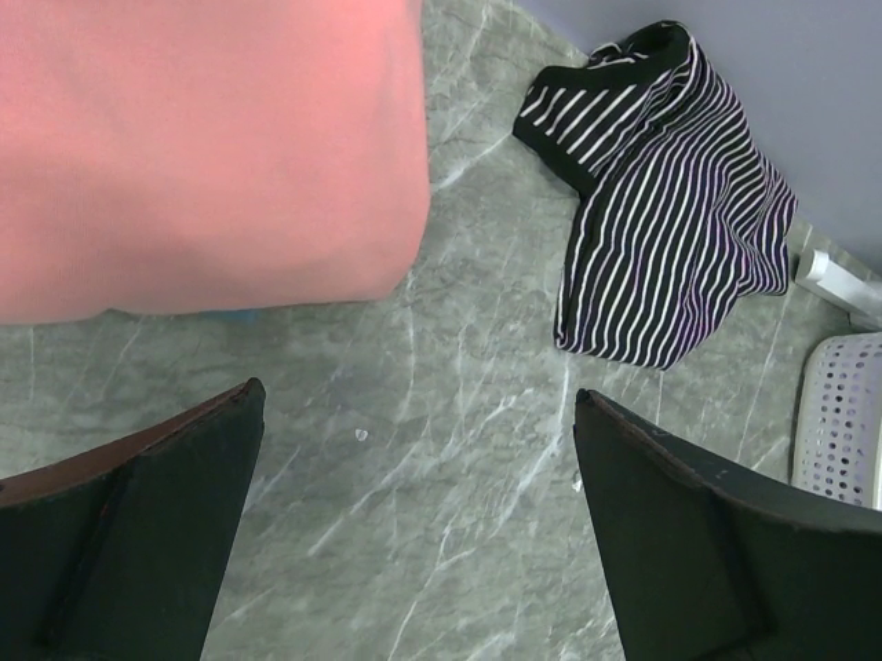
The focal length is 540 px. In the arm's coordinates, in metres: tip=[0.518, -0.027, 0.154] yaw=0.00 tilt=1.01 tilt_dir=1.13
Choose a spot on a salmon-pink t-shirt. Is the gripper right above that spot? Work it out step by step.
Salmon-pink t-shirt: at (210, 154)
Spot straight below the gripper: (274, 368)
Error right in the picture ~ -0.045 m
Error up in the picture ~ 0.073 m
Picture right, in the arm's axes = (cos(yaw), sin(yaw)) = (cos(0.00), sin(0.00)) = (1.000, 0.000)
Picture up, in the arm's axes = (-sin(yaw), cos(yaw)) = (0.000, 1.000)
Move = error right * picture right + error up * picture up = -0.045 * (1.000, 0.000) + 0.073 * (0.000, 1.000) = (-0.045, 0.073) m
Target = tip + move = (0.518, -0.027) + (-0.045, 0.073) = (0.473, 0.046) m
Distance to move = sqrt((-0.045)**2 + 0.073**2) = 0.086 m
Lined up (within 0.02 m)? 0.086 >= 0.02, so no
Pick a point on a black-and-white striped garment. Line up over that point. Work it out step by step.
Black-and-white striped garment: at (684, 216)
Spot straight below the gripper: (274, 368)
Error right in the picture ~ 0.280 m
Error up in the picture ~ 0.102 m
Picture right, in the arm's axes = (cos(yaw), sin(yaw)) = (cos(0.00), sin(0.00)) = (1.000, 0.000)
Picture up, in the arm's axes = (-sin(yaw), cos(yaw)) = (0.000, 1.000)
Move = error right * picture right + error up * picture up = 0.280 * (1.000, 0.000) + 0.102 * (0.000, 1.000) = (0.280, 0.102) m
Target = tip + move = (0.518, -0.027) + (0.280, 0.102) = (0.798, 0.075) m
Distance to move = sqrt(0.280**2 + 0.102**2) = 0.298 m
Lined up already (within 0.02 m)? 0.298 >= 0.02, so no
